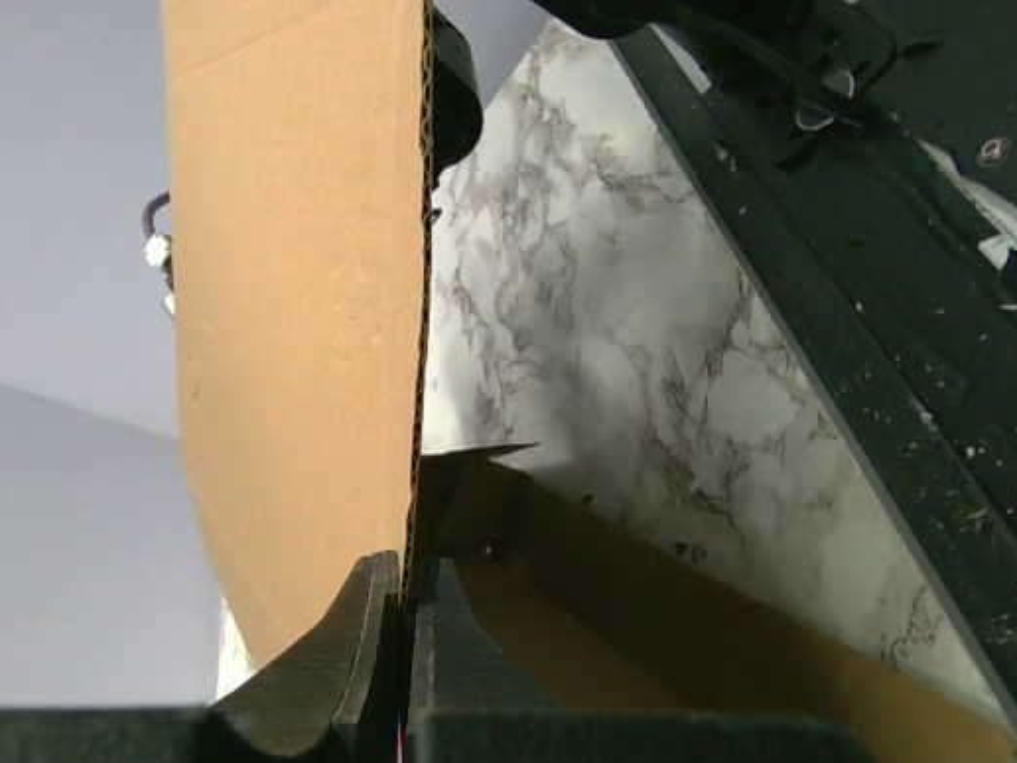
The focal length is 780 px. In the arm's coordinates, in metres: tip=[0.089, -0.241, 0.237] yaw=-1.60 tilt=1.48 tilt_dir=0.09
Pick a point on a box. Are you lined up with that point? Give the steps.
Box: at (296, 95)
Spot straight below the gripper: (962, 735)
Offset right in the image ≈ -0.002 m
Offset up in the image ≈ 0.125 m
Image right, in the arm's axes = (cos(yaw), sin(yaw)) = (cos(-1.60), sin(-1.60)) = (-0.029, -1.000)
Image up, in the arm's axes = (-sin(yaw), cos(yaw)) = (1.000, -0.029)
Move = offset right × image right + offset up × image up = -0.002 × (-0.029, -1.000) + 0.125 × (1.000, -0.029) = (0.125, -0.002) m
Target = tip + move = (0.089, -0.241) + (0.125, -0.002) = (0.214, -0.243) m
Distance to move = √(0.125² + (-0.002)²) = 0.125 m
Lined up (within 0.02 m)? 0.125 ≥ 0.02, so no
